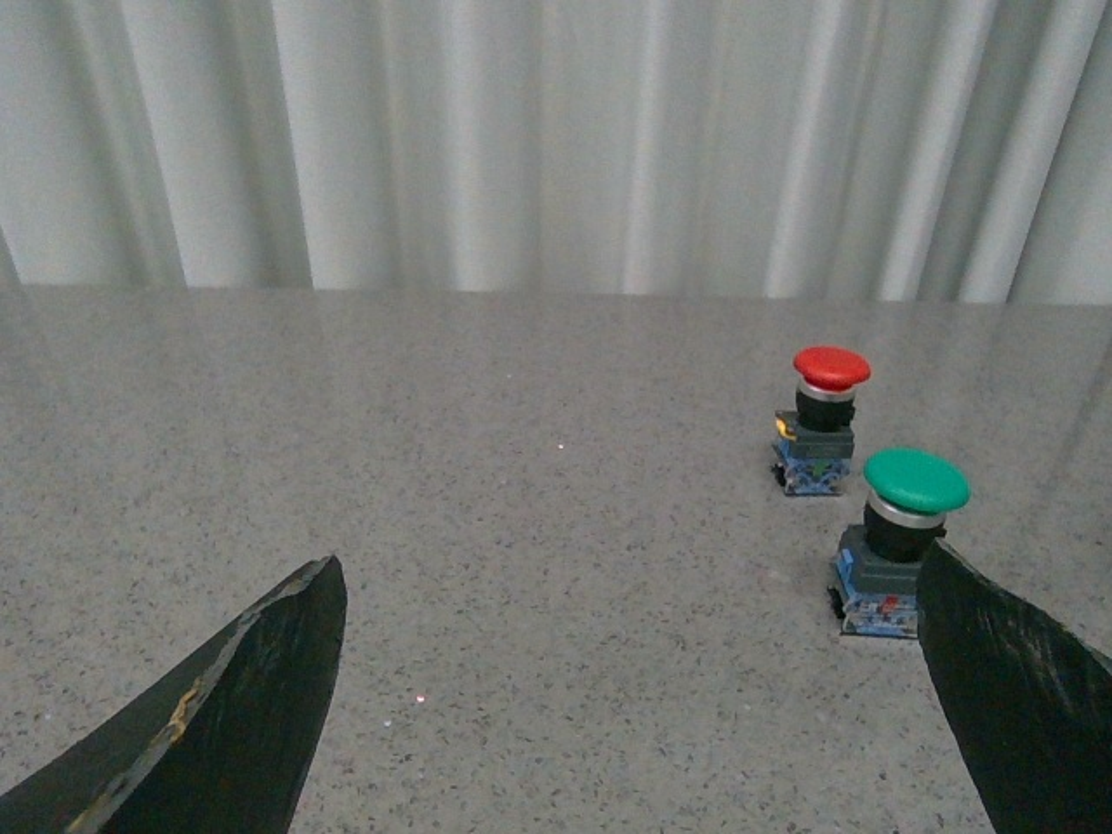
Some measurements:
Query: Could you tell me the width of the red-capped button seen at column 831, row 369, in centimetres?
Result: 3.6 centimetres.
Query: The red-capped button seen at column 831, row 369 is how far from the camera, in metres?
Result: 0.349 metres.
